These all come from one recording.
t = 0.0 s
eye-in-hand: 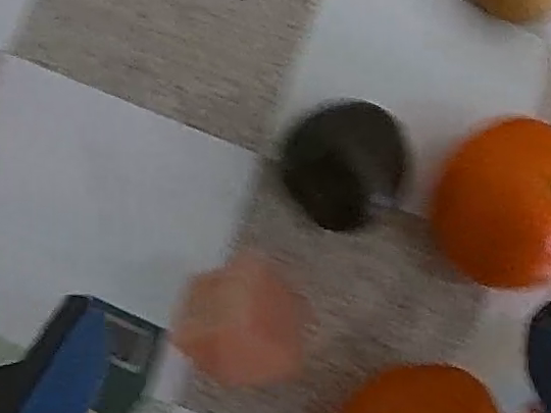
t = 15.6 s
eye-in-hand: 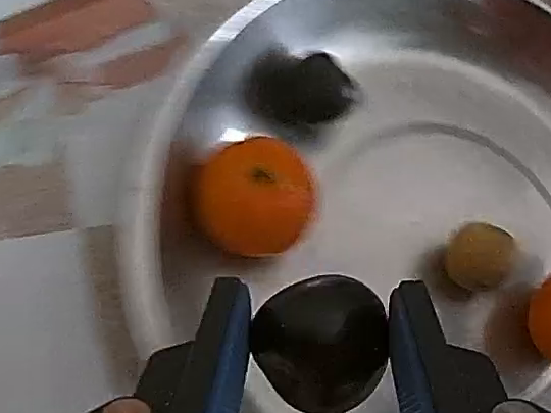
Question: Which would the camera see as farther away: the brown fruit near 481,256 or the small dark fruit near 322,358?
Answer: the brown fruit

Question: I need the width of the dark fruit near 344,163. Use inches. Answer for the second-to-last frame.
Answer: 1.1 in

